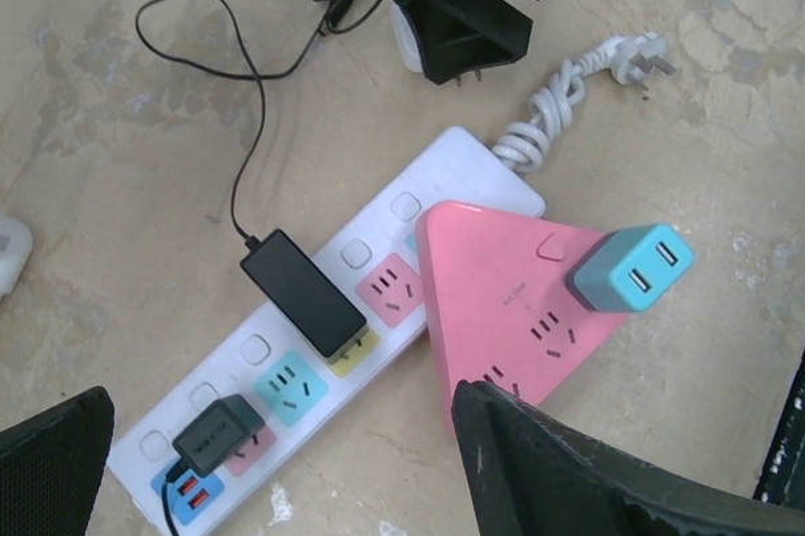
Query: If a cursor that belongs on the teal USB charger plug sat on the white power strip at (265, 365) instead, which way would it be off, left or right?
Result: left
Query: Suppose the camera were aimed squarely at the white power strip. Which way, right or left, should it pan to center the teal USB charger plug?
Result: right
